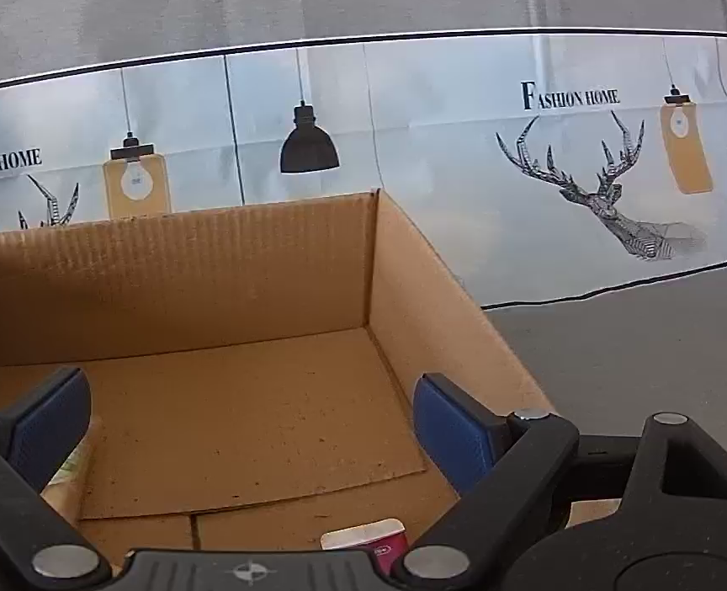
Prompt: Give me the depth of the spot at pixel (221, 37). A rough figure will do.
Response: 54 cm

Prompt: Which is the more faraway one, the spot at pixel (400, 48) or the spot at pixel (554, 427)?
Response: the spot at pixel (400, 48)

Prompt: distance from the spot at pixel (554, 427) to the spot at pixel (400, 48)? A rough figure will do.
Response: 55 cm

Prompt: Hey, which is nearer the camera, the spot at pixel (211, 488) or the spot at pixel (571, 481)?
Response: the spot at pixel (571, 481)

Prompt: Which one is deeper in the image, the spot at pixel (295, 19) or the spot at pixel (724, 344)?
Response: the spot at pixel (295, 19)

